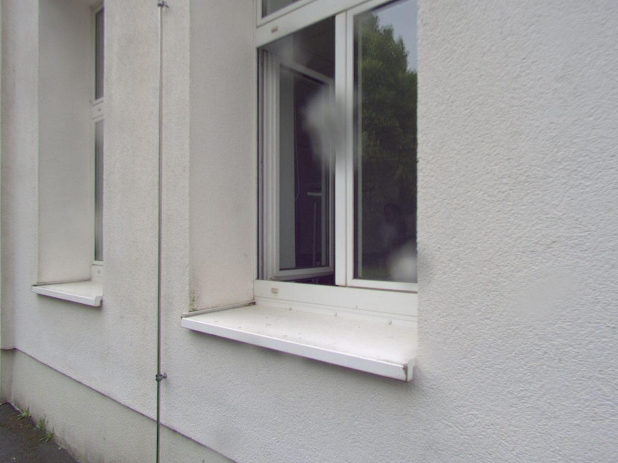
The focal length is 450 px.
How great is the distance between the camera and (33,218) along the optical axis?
3.43 metres

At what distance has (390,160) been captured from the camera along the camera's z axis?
1799mm

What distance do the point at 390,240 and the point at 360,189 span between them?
0.78 ft

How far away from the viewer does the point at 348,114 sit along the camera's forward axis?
1964mm

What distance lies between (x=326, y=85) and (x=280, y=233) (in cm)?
89

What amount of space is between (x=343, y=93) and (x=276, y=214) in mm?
789

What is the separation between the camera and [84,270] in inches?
142

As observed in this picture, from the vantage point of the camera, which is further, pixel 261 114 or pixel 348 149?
pixel 261 114

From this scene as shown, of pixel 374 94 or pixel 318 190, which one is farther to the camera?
pixel 318 190

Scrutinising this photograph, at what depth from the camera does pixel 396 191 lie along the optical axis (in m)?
1.77

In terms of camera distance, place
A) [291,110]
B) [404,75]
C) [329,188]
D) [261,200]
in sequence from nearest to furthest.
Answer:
1. [404,75]
2. [261,200]
3. [291,110]
4. [329,188]

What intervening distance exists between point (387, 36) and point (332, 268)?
182 centimetres

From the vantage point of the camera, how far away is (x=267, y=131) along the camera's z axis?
2319 millimetres

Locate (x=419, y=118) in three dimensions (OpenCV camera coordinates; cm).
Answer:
(31, -31, 128)

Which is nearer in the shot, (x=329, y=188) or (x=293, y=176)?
(x=293, y=176)

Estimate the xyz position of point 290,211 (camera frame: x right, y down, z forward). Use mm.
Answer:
(-99, -104, 2397)

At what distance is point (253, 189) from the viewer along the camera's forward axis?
223 centimetres

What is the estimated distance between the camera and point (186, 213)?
2158mm

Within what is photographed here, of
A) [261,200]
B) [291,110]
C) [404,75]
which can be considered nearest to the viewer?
[404,75]

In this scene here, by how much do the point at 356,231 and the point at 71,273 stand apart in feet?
8.66

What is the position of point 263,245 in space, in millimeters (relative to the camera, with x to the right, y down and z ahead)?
(-234, 73, 2300)

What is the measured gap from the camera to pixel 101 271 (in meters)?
3.54

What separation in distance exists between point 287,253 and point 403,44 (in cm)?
137
